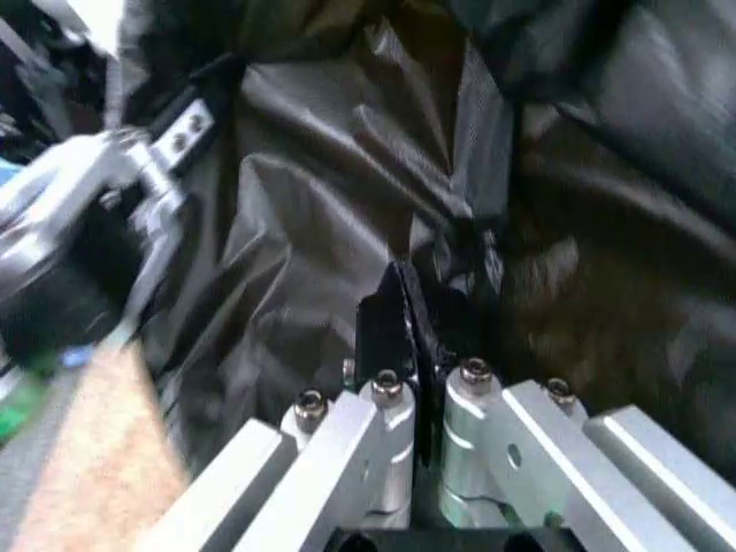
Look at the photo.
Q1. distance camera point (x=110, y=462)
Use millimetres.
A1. It's 571 mm away.

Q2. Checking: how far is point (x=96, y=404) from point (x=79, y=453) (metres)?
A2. Around 0.060 m, point to point.

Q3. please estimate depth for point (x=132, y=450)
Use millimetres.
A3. Looks like 567 mm.

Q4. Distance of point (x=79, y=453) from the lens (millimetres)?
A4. The camera is 598 mm from point (x=79, y=453).

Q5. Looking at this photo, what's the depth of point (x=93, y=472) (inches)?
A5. Looks like 22.7 in.

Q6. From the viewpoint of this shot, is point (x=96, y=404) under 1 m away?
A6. yep

